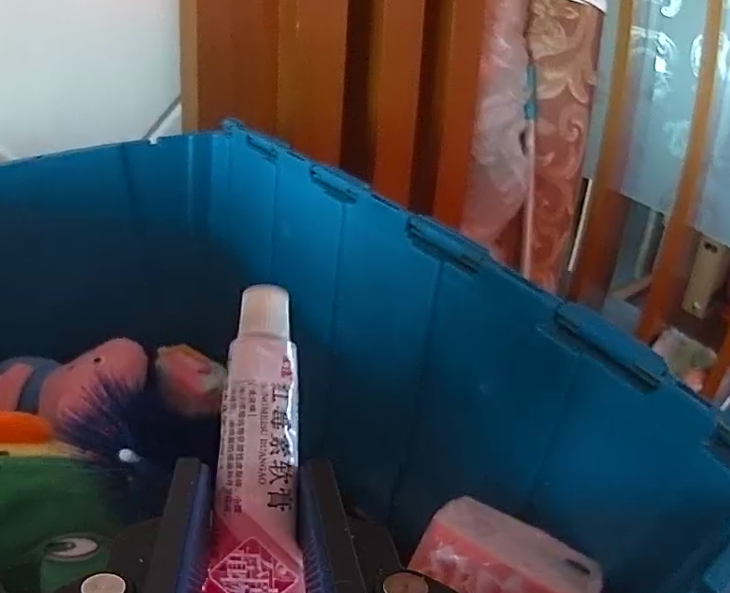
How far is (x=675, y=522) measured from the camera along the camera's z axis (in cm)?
23.4

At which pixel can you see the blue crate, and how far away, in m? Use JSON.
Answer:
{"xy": [498, 343], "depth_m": 0.335}

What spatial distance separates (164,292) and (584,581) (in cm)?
53.8

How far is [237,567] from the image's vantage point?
0.325 ft

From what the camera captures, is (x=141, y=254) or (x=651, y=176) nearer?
(x=141, y=254)

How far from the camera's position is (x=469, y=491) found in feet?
1.189

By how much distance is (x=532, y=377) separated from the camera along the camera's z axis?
31.6cm

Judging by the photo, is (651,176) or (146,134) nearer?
(146,134)

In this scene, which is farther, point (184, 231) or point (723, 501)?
point (184, 231)

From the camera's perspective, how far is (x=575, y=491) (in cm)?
29.1

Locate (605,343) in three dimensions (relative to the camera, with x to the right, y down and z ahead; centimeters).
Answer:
(12.3, 2.2, 27.5)

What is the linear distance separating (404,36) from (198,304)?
0.534 meters

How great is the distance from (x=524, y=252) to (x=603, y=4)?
0.572m

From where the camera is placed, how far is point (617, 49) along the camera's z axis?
114.5 cm

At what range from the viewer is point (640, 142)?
1.267m

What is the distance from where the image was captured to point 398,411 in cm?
41.3

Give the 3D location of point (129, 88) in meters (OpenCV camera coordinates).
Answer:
(-0.330, -0.308, 0.749)

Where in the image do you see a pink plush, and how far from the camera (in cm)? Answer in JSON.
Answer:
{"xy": [77, 371], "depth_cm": 47.7}

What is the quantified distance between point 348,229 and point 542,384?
7.53 inches
